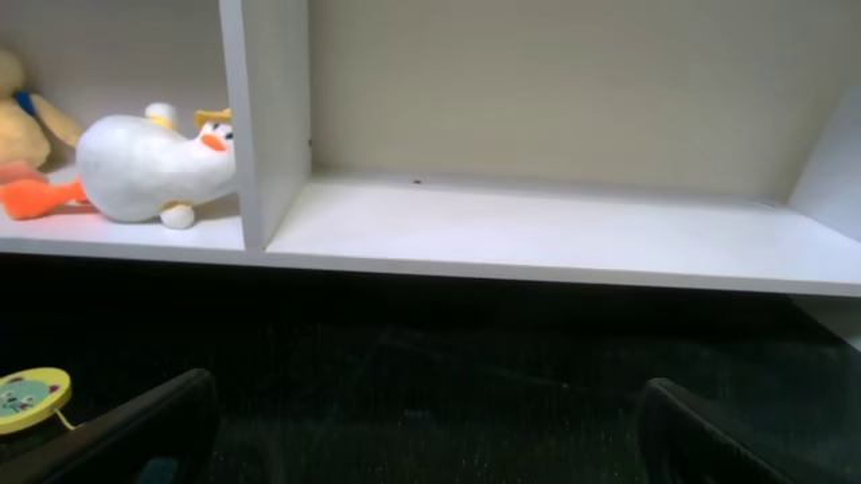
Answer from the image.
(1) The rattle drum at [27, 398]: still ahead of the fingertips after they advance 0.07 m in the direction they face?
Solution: yes
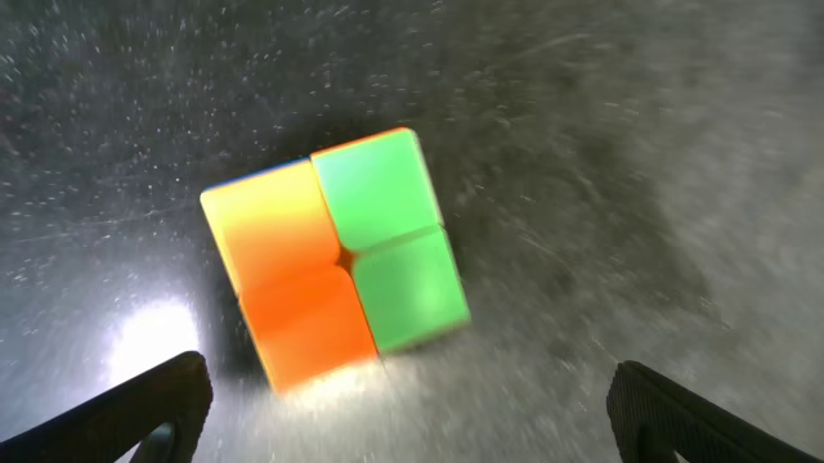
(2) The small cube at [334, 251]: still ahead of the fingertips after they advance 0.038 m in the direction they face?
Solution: no
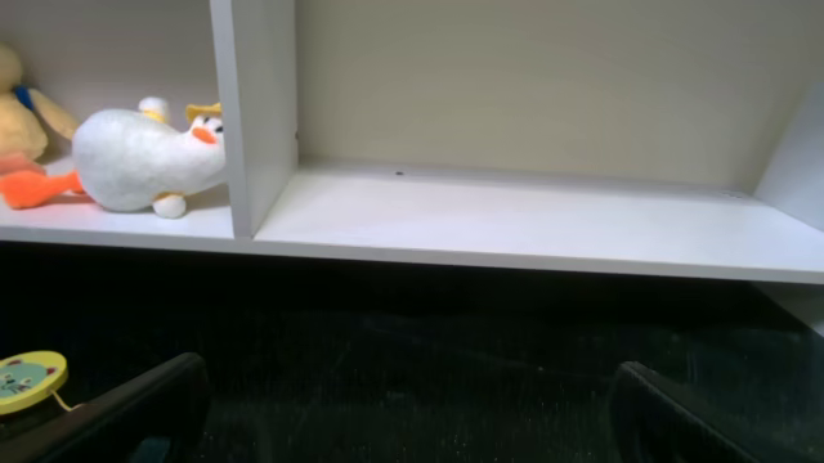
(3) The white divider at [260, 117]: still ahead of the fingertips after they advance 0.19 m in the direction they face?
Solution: yes
